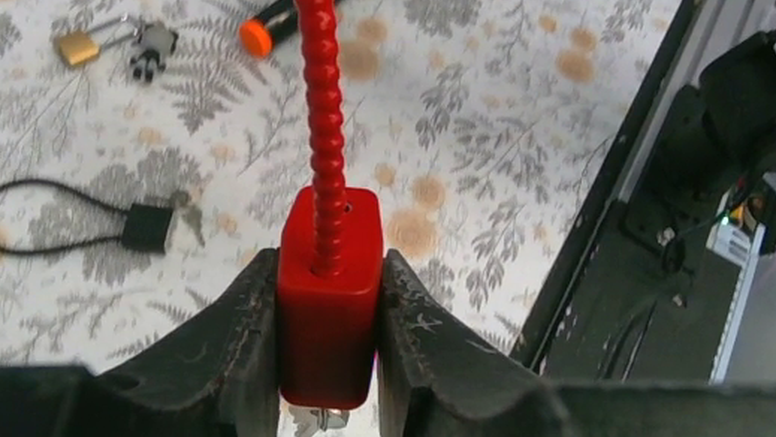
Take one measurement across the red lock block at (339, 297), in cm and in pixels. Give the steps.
Actual size ≈ 1.7 cm
Endpoints: (277, 293), (375, 300)
Size in the image = √((375 - 277)² + (300 - 293)²) = 98 px
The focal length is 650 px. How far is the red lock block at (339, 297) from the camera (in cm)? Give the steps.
Depth = focal length · actual size / size in the image = 650 · 1.7 / 98 = 11.3 cm
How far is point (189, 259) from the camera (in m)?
0.466
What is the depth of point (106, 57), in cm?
53.7
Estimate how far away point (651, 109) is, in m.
0.613
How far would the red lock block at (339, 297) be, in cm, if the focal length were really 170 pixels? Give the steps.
Depth = focal length · actual size / size in the image = 170 · 1.7 / 98 = 2.9 cm
